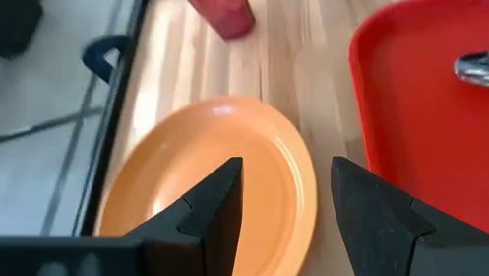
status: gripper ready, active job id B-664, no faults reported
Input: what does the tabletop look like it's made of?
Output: light wood
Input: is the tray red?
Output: yes, it is
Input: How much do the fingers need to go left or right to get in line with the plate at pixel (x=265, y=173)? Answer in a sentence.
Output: With respect to the gripper tips, the lateral displacement of the plate at pixel (x=265, y=173) is 0.8 centimetres left.
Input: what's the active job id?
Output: B-664
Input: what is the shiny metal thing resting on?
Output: the shiny metal thing is on the red tray.
